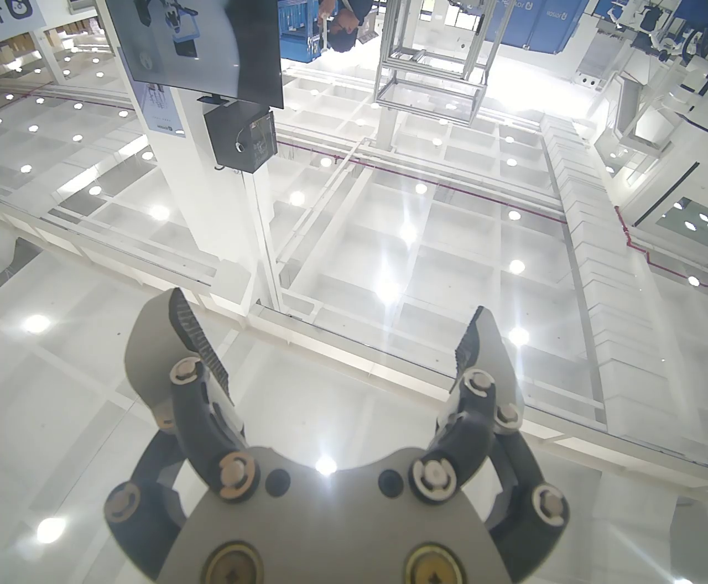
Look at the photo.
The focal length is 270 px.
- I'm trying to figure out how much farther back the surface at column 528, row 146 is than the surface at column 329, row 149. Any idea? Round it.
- Around 0.9 m
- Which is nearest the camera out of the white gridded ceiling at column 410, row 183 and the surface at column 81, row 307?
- The surface at column 81, row 307
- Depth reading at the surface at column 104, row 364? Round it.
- Around 3.1 m
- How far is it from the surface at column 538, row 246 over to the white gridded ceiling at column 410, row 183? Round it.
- Around 2.4 m
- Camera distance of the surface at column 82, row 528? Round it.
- Around 2.2 m
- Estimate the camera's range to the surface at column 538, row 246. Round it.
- Around 4.2 m
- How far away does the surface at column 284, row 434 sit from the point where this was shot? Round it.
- Around 3.0 m
